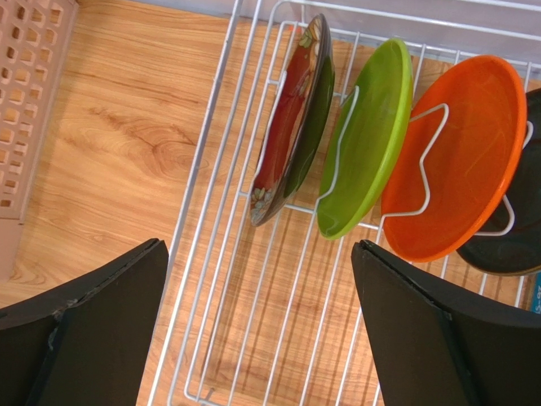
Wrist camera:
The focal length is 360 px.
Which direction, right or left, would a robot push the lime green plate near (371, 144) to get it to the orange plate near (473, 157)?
right
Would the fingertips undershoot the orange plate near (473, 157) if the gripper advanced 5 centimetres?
yes
